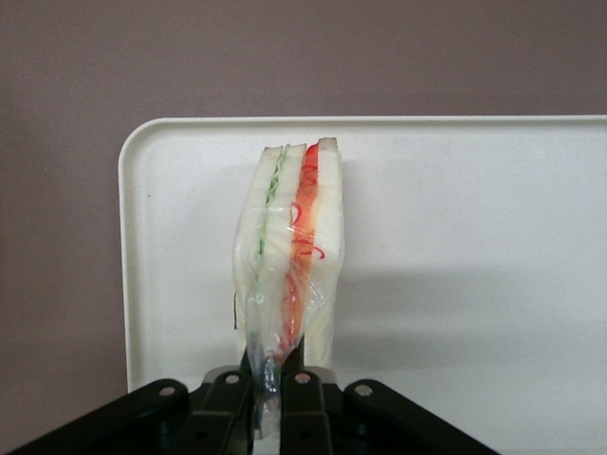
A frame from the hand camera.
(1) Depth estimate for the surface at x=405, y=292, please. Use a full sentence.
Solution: The surface at x=405, y=292 sits 269 mm from the camera.
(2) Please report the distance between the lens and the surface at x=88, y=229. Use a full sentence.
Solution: From the viewpoint of this photo, the surface at x=88, y=229 is 266 mm away.
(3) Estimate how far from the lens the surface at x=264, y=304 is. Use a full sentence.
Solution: The surface at x=264, y=304 sits 148 mm from the camera.
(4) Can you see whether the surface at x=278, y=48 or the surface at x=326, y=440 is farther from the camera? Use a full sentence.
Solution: From the camera's viewpoint, the farther of the surface at x=278, y=48 and the surface at x=326, y=440 is the surface at x=278, y=48.
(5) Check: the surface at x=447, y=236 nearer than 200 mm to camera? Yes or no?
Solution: No.
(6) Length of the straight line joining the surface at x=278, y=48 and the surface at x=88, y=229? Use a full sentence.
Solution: The real-world distance between the surface at x=278, y=48 and the surface at x=88, y=229 is approximately 189 mm.
